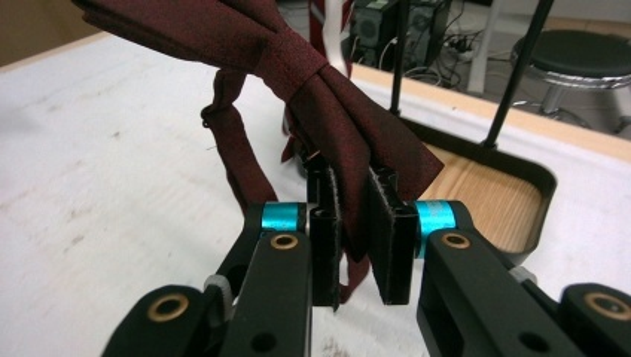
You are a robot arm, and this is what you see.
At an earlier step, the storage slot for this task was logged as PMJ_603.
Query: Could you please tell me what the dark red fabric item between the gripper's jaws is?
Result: A bow tie
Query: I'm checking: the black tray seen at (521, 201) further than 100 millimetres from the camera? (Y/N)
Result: Y
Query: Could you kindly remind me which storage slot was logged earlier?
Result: PMJ_603
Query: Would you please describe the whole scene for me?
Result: A black gripper with bright blue bands is holding a dark red bow tie above a white tabletop. Behind it is a black-rimmed tray with a wood-look base and thin upright posts. In the background there are cables, dark electronic equipment and a round stool.
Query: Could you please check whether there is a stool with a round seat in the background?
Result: Yes, a stool with a round, dark seat is in the background.
